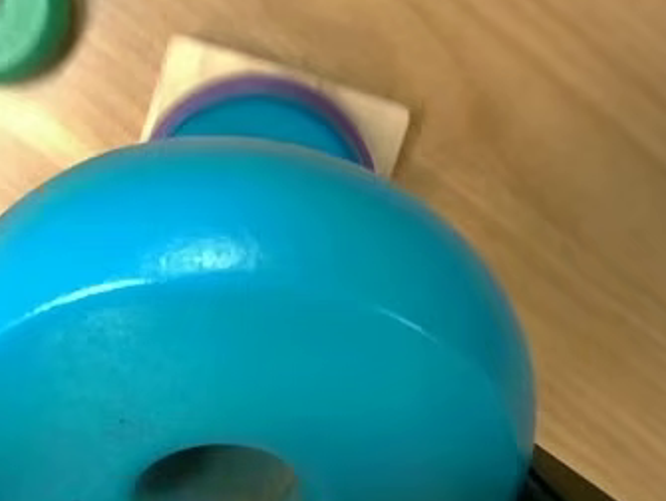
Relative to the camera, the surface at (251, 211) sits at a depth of 0.065 m.
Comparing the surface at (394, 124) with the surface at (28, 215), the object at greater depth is the surface at (394, 124).
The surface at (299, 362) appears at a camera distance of 0.067 m.
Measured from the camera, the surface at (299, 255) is 0.064 m away.
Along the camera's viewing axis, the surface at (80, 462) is 0.071 m out.
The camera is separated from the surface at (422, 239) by 0.072 m.
